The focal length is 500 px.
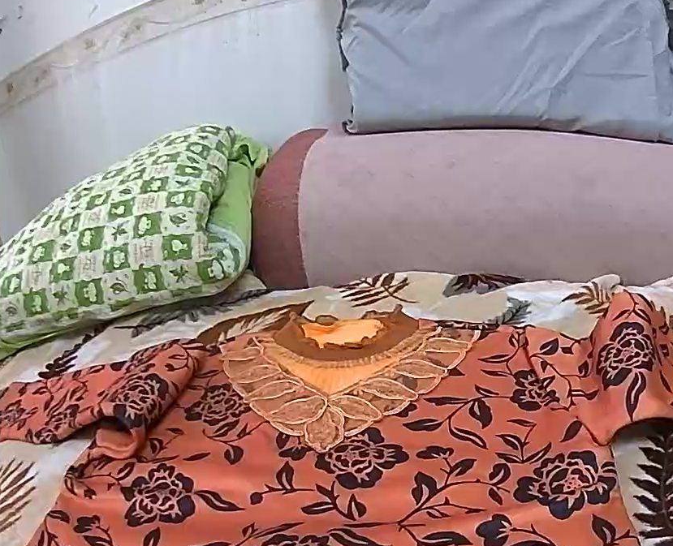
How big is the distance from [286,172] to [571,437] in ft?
1.995

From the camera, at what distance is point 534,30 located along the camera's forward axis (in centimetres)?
72.8

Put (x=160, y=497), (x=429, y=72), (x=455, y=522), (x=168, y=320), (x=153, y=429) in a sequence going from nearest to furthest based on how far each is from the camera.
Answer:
(x=455, y=522) < (x=160, y=497) < (x=153, y=429) < (x=168, y=320) < (x=429, y=72)

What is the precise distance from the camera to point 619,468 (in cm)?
32.3

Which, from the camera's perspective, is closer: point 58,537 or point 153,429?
point 58,537

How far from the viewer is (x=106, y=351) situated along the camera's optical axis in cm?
63.7

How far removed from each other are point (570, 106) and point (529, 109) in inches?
2.66

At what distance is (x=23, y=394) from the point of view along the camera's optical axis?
58.3cm

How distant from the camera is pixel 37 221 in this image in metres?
0.749

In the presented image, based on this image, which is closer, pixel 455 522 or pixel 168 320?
pixel 455 522

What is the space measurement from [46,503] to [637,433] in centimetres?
54.9

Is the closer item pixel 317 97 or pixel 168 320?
pixel 168 320

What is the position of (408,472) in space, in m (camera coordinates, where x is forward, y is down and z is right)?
(0.354, 0.151, 0.053)

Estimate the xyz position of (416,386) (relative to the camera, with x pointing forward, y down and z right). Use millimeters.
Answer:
(460, 107, 76)

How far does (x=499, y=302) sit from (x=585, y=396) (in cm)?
22.8

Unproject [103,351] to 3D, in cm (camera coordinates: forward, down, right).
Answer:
(63.8, 8.7, -32.6)

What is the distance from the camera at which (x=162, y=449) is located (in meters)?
0.430

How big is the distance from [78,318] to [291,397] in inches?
15.68

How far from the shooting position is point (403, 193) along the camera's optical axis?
729 mm

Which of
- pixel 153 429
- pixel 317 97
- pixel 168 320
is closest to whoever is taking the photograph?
pixel 153 429

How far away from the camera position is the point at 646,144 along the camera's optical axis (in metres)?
0.701

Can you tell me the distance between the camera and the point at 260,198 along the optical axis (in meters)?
0.808

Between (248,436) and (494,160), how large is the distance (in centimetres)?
53.2
